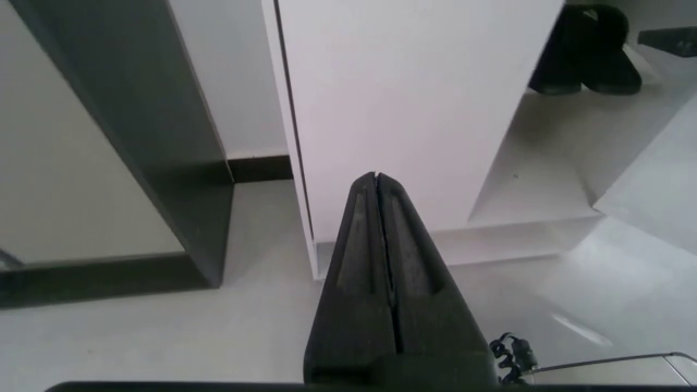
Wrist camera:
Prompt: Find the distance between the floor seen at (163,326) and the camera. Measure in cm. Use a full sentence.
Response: Looking through the camera, the floor seen at (163,326) is about 64.4 centimetres away.

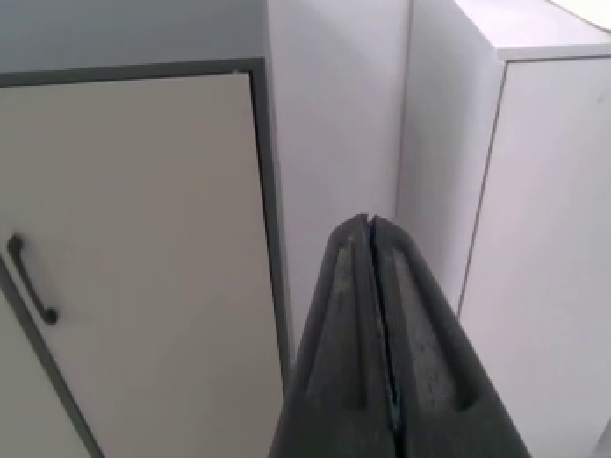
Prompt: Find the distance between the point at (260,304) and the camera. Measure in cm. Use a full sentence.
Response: Looking through the camera, the point at (260,304) is about 60.8 centimetres away.

